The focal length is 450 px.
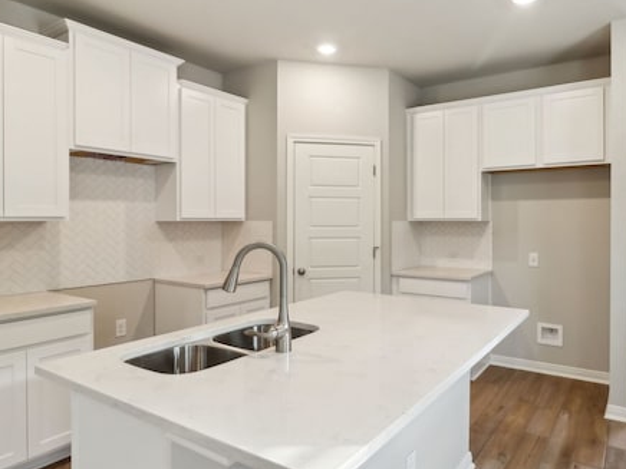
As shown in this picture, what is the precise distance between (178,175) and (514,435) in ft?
9.72

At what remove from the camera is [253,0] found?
2.88 m

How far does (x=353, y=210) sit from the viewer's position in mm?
3929

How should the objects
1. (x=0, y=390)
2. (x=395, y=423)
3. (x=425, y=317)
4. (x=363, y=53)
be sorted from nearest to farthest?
(x=395, y=423), (x=425, y=317), (x=0, y=390), (x=363, y=53)

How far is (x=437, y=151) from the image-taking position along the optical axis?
13.4 feet

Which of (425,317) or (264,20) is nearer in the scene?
(425,317)

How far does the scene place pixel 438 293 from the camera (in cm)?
379

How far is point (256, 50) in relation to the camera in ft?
12.1

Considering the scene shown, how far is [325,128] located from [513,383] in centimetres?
269

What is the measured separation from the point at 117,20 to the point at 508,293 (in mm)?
3798

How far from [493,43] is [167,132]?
2556 millimetres

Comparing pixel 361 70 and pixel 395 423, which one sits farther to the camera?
pixel 361 70

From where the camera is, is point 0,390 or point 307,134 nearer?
point 0,390

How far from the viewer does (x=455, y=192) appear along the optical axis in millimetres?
3977

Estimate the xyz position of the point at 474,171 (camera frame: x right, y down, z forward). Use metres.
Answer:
(1.44, -0.56, 3.86)

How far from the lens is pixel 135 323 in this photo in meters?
3.65

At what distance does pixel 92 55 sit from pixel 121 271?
1503 mm

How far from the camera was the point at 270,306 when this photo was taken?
3.98m

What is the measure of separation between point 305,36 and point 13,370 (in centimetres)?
275

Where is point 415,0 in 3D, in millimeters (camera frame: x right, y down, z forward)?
(651, -1472, 2759)

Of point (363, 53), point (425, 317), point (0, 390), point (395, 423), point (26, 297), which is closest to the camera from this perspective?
point (395, 423)

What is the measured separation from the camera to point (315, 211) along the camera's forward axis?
3.89 meters

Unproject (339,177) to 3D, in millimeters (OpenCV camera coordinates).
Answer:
(245, -501, 3910)
